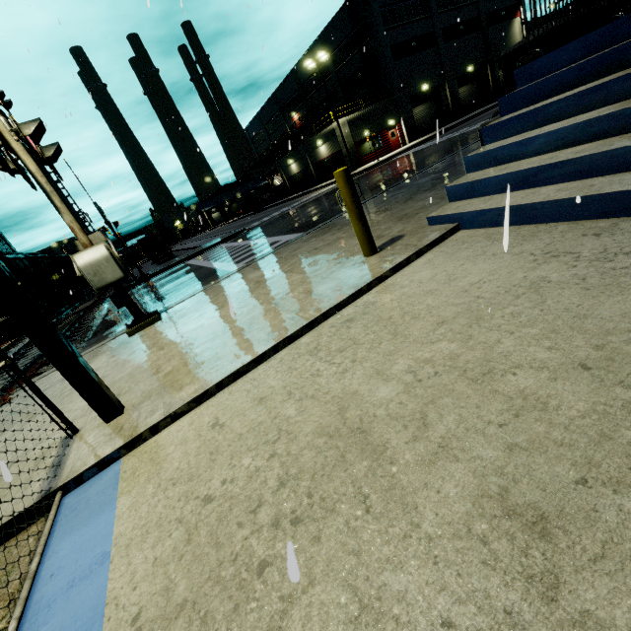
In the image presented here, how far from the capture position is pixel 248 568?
1.42 meters

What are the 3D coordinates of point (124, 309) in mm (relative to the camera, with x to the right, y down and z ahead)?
(-7795, -262, 12891)

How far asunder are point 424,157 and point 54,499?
19298mm

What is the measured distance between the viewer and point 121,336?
22.1 feet

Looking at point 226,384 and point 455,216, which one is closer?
point 226,384

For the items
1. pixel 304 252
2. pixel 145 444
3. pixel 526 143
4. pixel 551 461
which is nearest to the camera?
pixel 551 461

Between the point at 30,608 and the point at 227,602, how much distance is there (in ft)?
4.27

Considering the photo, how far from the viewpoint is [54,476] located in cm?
261

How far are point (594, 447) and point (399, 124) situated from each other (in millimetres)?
40373

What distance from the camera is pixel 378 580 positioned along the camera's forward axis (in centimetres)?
118

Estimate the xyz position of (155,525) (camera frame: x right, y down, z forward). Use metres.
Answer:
(-0.95, 1.24, 1.87)

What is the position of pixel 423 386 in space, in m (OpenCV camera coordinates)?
(0.67, 0.44, 1.96)

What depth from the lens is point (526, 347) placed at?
1891 millimetres

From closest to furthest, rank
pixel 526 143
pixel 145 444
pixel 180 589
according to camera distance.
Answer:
pixel 180 589 < pixel 145 444 < pixel 526 143

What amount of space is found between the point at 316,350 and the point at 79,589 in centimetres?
211

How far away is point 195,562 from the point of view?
155 cm

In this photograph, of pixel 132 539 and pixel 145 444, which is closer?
pixel 132 539

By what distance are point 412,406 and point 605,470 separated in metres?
0.85

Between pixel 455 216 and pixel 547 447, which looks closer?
pixel 547 447

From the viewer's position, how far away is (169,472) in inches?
88.4

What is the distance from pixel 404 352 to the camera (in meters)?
2.34

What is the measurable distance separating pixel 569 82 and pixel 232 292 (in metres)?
5.85

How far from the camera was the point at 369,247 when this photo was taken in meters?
4.37
